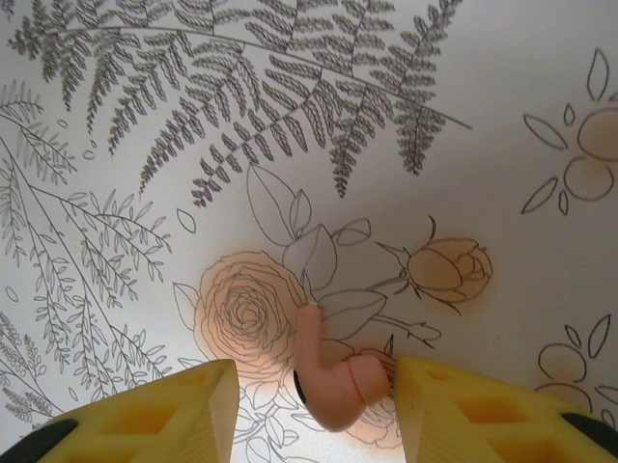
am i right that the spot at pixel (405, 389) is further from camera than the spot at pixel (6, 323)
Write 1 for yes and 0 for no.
0

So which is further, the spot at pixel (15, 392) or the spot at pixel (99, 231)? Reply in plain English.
The spot at pixel (15, 392).

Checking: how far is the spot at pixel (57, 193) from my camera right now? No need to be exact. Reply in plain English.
That's 136 millimeters.

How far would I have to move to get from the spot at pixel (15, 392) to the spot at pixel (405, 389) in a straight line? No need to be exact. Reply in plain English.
Best guess: 159 millimeters.

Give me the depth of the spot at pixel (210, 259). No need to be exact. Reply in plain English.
Looks like 115 millimeters.

